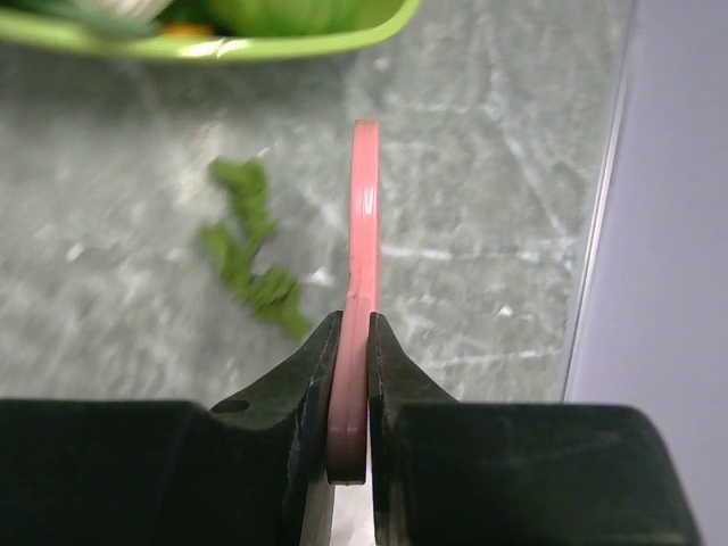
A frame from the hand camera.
Kindly provide the distance between the spot at (34, 108) and the thin pink scraper at (364, 228).
A. 15.3 cm
B. 23.0 cm
B
Kindly provide the distance between the spot at (405, 49) and the spot at (65, 250).
A. 28.9 cm
B. 56.8 cm
A
Kindly provide the distance between the spot at (152, 347) and the spot at (613, 140).
A. 49.7 cm
B. 25.2 cm
A
Kindly provide the distance between the spot at (239, 191) and the spot at (656, 414).
A. 41.8 cm
B. 19.0 cm
A
